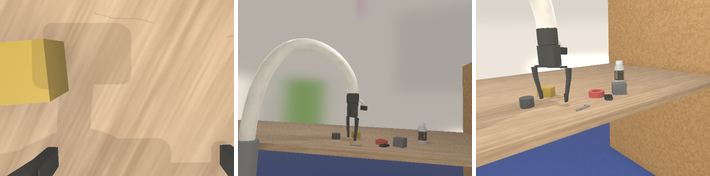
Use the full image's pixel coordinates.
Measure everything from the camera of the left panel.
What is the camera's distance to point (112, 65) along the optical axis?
14.7 cm

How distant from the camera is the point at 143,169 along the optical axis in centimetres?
15.5

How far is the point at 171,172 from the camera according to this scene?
0.15 metres

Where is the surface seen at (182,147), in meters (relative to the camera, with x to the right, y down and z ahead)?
(0.040, 0.036, 0.151)

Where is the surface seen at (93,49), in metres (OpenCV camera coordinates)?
(-0.014, -0.023, 0.146)

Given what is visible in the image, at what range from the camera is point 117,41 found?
0.14 metres

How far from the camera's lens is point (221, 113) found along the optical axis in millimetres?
146

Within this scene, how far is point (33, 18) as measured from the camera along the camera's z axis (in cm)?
14.6

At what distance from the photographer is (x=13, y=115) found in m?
0.16

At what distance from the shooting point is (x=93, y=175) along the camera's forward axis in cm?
15.7

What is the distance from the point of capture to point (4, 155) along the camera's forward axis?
16.0 centimetres

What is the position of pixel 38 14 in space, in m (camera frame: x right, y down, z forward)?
(-0.046, -0.043, 0.145)
